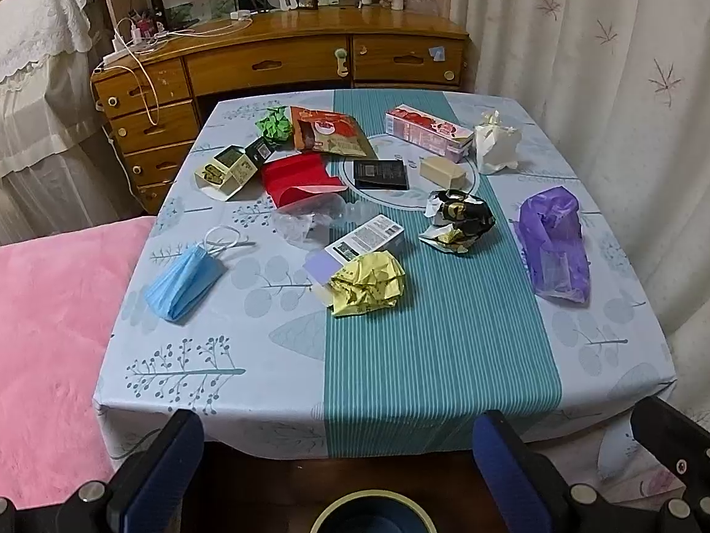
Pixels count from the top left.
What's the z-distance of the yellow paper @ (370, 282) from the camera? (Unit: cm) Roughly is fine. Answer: 34
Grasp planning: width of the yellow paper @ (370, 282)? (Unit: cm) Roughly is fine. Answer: 7
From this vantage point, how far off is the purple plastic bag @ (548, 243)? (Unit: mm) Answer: 313
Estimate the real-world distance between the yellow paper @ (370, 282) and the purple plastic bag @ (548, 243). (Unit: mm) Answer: 176
